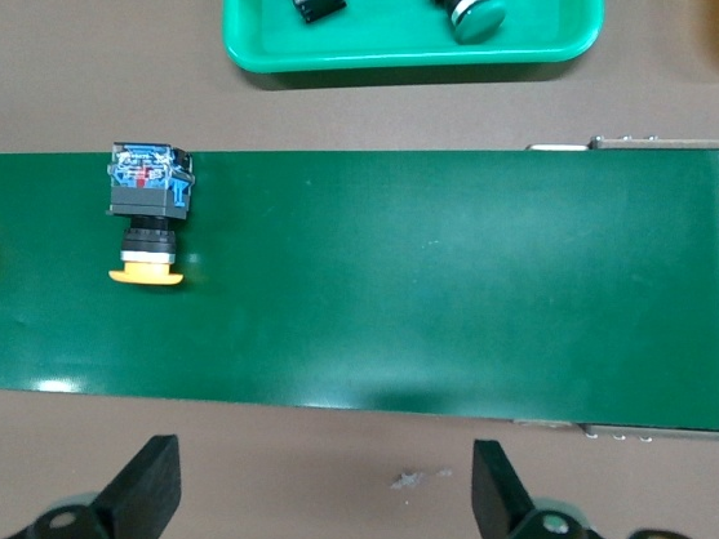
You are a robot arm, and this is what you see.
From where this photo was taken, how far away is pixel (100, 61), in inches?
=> Depth: 15.2 inches.
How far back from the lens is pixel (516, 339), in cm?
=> About 27.4 centimeters.
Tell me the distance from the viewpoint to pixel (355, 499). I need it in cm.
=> The depth is 35.6 centimeters.
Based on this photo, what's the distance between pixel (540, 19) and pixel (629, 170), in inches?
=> ~5.6 inches
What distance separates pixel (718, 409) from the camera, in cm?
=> Approximately 26.3 centimeters.
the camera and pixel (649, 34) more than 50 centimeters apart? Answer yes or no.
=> No.
